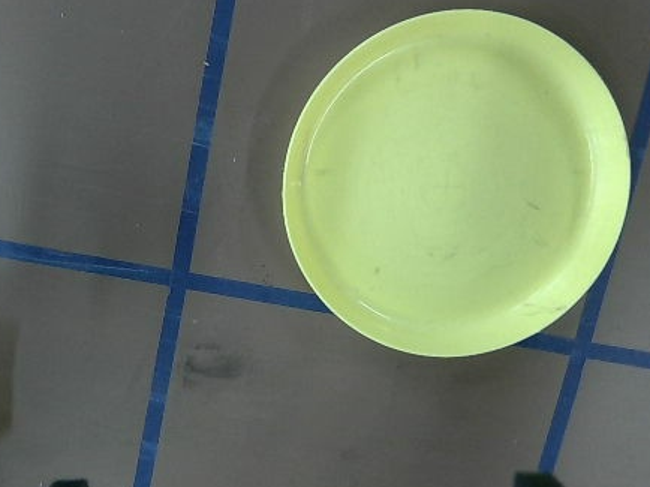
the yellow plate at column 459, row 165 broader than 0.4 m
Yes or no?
no

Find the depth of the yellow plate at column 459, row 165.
Roughly 14.9 in.

